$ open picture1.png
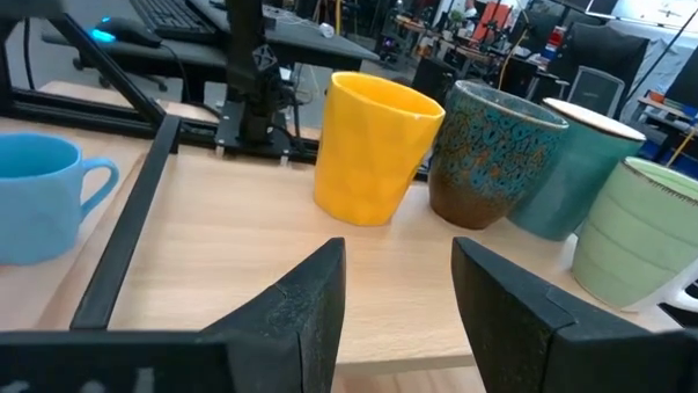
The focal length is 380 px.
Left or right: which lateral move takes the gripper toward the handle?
Left
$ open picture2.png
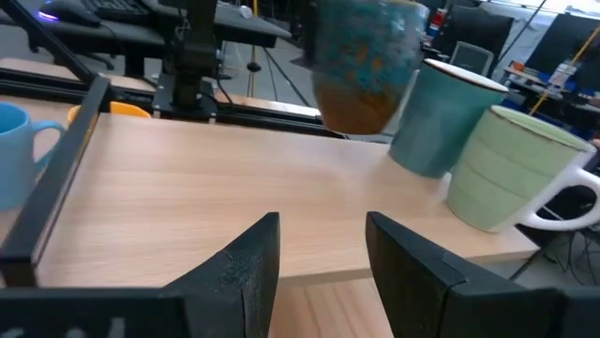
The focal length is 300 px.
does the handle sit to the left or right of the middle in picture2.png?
Right
